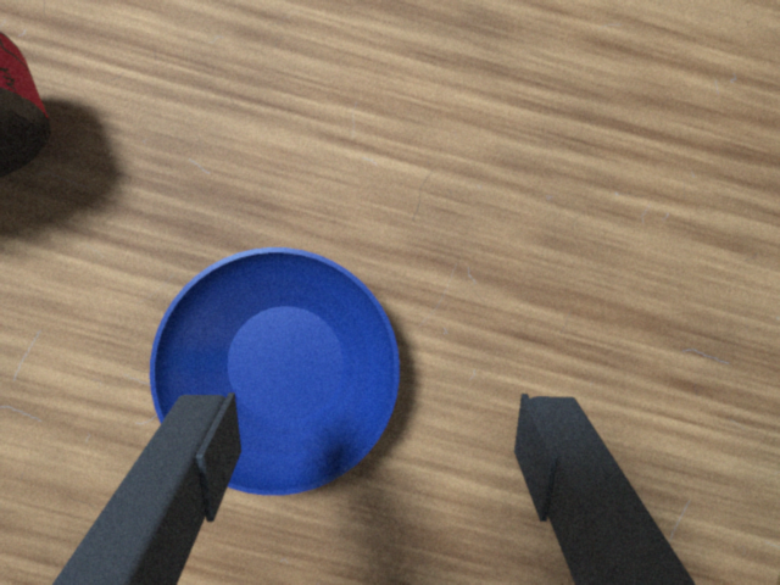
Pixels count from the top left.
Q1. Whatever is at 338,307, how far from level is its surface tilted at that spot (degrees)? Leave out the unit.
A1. 41

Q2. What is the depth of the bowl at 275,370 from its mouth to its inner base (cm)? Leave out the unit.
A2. 2.3

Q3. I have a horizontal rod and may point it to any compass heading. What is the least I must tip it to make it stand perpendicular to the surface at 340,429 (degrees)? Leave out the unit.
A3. 47

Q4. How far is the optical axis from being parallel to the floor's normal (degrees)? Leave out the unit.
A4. 3

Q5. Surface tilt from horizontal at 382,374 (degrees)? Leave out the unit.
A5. 51

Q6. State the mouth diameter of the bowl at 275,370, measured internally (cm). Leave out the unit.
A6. 9.4

